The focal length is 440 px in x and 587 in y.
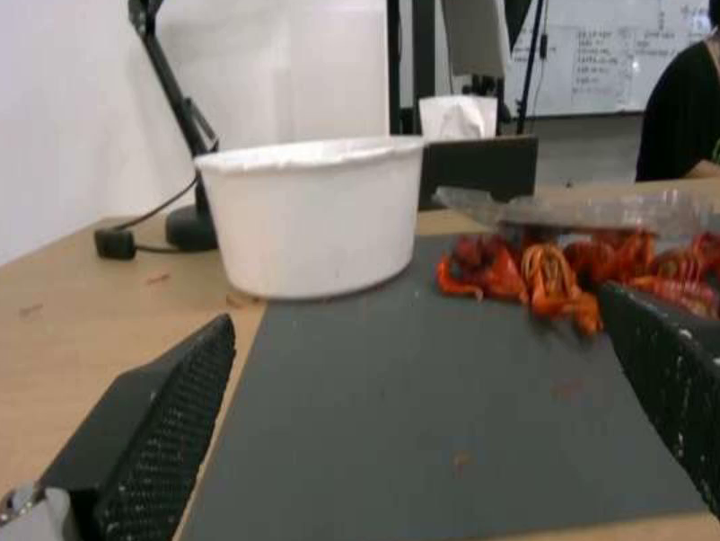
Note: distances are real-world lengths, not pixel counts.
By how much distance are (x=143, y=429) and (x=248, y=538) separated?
113 millimetres

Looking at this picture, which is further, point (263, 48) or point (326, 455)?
point (263, 48)

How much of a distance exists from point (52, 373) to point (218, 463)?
0.584 feet

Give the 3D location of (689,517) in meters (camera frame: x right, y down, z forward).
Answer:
(0.131, 0.074, 0.166)

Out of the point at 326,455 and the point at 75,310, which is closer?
the point at 326,455

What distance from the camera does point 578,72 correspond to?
96.46 inches

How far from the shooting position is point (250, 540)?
6.88 inches

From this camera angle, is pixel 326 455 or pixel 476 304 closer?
pixel 326 455

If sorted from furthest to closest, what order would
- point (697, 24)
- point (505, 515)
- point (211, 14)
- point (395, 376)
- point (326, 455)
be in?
point (697, 24) → point (211, 14) → point (395, 376) → point (326, 455) → point (505, 515)

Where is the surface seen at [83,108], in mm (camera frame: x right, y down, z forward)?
(-455, -201, 733)

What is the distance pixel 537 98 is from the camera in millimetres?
2477

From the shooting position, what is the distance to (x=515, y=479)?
7.55 inches

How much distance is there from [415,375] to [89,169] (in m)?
0.71

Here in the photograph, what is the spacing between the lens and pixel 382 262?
393 mm

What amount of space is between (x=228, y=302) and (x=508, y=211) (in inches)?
10.12

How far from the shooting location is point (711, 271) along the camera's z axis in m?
0.34

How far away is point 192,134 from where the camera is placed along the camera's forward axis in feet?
2.05

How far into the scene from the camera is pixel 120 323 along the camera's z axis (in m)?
0.38

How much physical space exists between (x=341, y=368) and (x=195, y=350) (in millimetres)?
189

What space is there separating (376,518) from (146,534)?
0.389 feet

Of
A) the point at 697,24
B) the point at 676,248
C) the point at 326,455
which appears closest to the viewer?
the point at 326,455

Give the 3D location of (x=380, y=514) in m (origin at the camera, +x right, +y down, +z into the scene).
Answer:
(0.009, 0.077, 0.181)

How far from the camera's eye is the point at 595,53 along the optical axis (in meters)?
2.43
